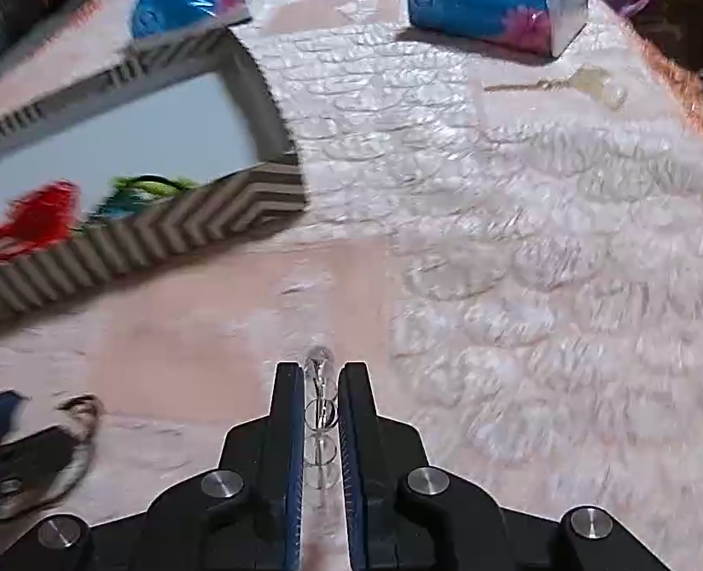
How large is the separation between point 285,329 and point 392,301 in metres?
0.048

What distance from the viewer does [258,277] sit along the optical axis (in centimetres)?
24.9

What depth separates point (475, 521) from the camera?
0.072 metres

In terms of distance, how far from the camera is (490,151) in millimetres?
288

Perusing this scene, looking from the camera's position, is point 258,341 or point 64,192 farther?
point 64,192

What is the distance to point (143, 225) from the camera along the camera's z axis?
24.2 centimetres

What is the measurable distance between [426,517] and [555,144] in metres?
0.261

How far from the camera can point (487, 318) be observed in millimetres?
214

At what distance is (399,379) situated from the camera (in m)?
0.202

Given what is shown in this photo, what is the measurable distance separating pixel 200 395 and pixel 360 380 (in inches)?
4.59

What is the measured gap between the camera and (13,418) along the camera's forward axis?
0.200 metres

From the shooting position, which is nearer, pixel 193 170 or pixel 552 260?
pixel 552 260

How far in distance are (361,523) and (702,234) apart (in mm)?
235

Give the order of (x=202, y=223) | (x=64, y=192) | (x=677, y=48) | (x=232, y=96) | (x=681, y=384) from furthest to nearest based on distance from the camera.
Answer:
1. (x=677, y=48)
2. (x=232, y=96)
3. (x=64, y=192)
4. (x=202, y=223)
5. (x=681, y=384)

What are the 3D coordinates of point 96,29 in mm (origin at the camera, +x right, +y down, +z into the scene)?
(-348, -352, 603)

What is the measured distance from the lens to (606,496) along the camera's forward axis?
0.157 metres

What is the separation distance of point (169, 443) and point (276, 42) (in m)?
0.379

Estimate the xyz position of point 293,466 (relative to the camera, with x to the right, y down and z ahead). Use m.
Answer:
(-0.010, 0.031, 0.087)

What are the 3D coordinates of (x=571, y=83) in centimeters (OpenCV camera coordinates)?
(15.7, -13.9, 32.8)

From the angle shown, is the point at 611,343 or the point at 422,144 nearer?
the point at 611,343

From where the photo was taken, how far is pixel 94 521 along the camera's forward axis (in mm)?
173

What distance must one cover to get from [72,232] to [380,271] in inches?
7.61

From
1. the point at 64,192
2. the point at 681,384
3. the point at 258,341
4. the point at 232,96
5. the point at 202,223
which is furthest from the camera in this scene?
the point at 232,96
